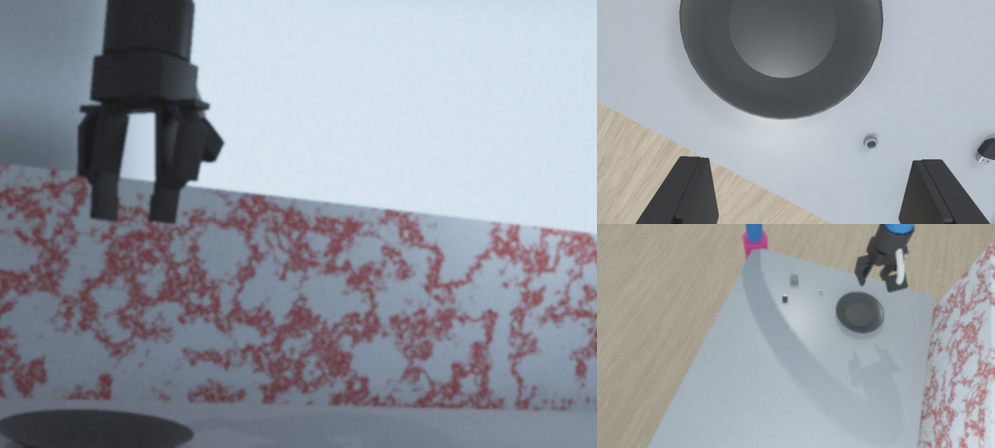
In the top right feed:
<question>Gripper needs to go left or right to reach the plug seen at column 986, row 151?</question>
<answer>Right</answer>
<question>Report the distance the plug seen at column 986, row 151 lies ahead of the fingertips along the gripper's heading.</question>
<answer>18.2 cm</answer>
